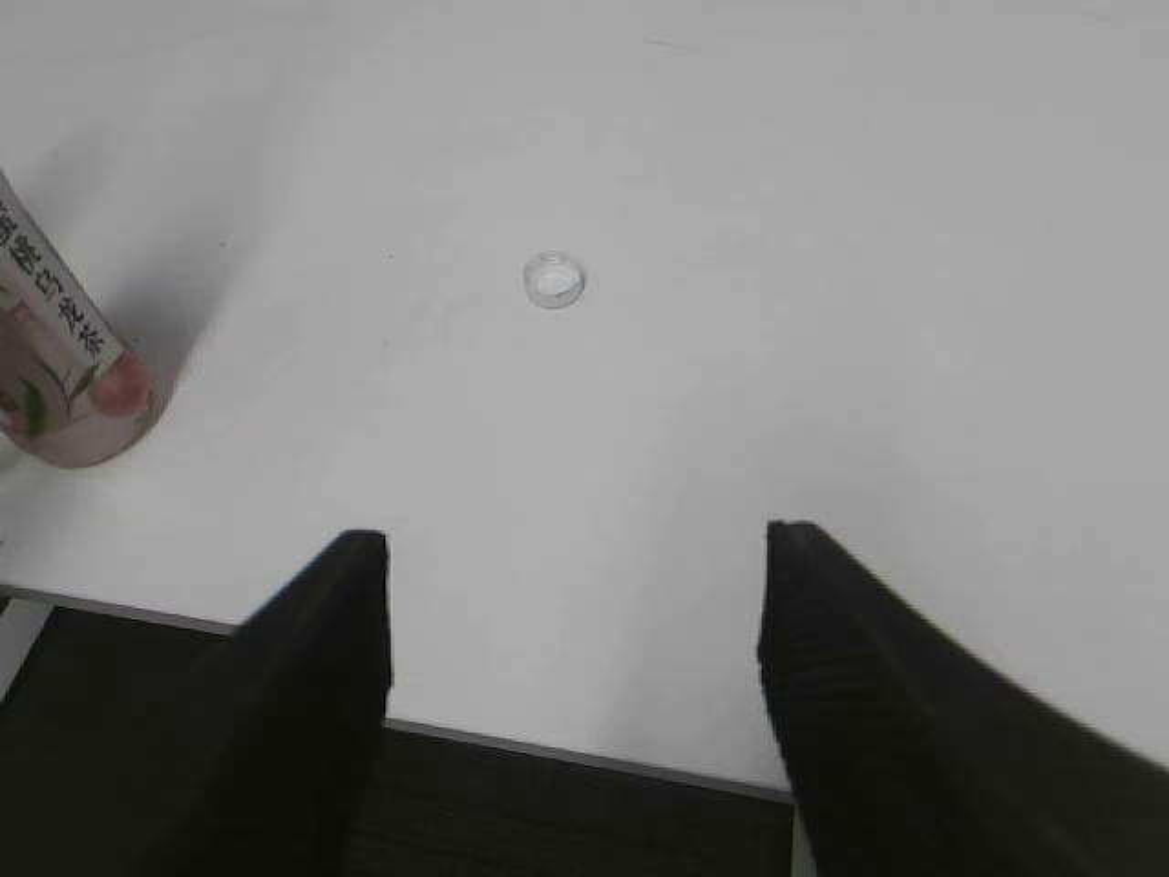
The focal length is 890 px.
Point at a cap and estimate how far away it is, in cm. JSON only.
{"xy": [552, 278], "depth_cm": 47.0}
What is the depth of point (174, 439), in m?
0.42
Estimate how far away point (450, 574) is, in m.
0.38
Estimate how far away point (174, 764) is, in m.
0.07
